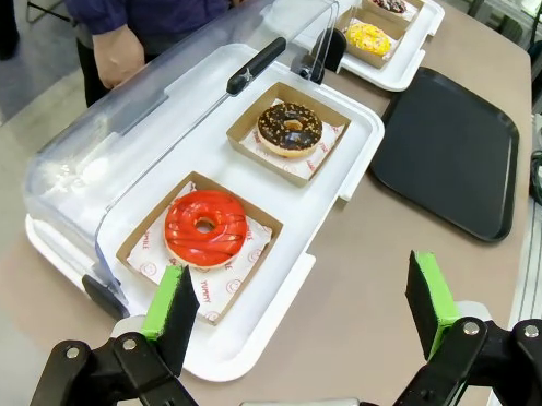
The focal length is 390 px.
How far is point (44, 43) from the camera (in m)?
1.81
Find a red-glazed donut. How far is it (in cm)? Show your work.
Location: (214, 210)
Edge pixels: (165, 223), (246, 233)
Span in the image = √((246 - 165)² + (233 - 223)²) = 82 px
Physical span ≈ 9.1 cm
Depth = focal length · physical span / span in the image = 390 · 9.1 / 82 = 43.3 cm
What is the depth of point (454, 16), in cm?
100.7
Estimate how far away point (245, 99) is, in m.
0.60
